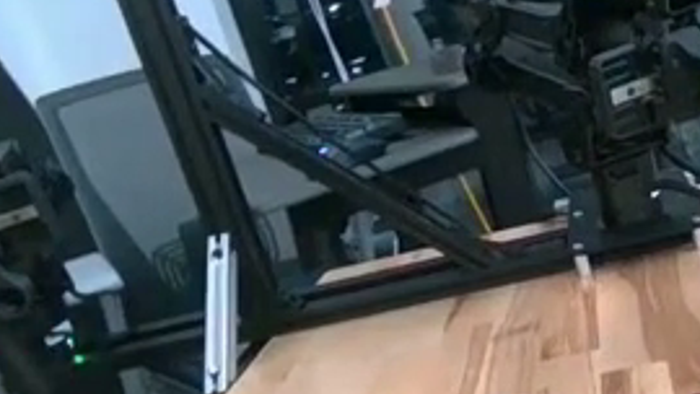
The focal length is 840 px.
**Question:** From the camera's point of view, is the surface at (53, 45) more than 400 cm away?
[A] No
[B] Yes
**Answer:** A

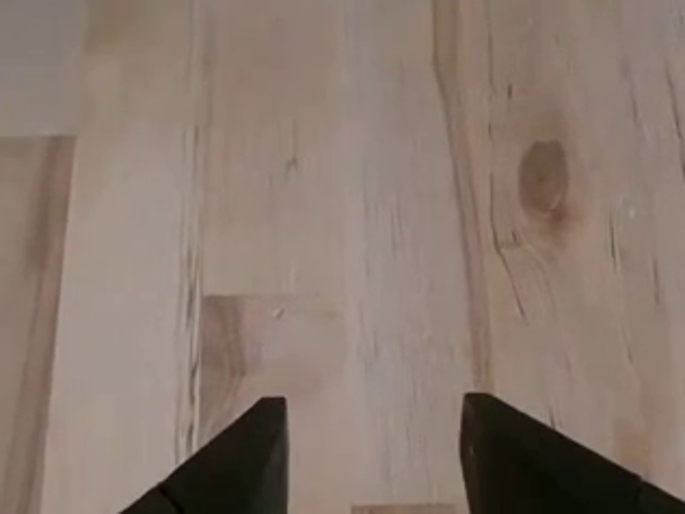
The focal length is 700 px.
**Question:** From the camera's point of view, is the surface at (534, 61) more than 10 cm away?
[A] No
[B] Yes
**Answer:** B

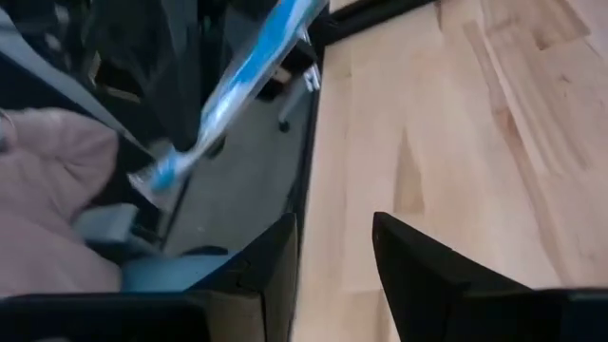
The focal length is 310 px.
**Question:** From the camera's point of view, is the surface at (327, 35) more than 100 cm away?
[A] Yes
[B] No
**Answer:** B

